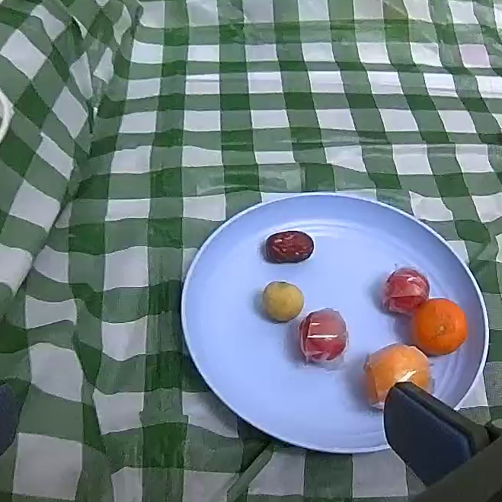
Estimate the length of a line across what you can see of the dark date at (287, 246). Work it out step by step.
Physical span ≈ 3.5 cm
Edge pixels: (263, 246), (314, 246)
Apparent span = 314 - 263 = 51 px
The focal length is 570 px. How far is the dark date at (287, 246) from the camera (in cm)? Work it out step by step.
Depth = focal length × physical span / apparent span = 570 × 3.5 / 51 = 39.1 cm
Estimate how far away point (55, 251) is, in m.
0.390
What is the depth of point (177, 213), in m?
0.424
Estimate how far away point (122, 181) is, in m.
0.450
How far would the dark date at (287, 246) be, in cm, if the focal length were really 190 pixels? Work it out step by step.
Depth = focal length × physical span / apparent span = 190 × 3.5 / 51 = 13.0 cm
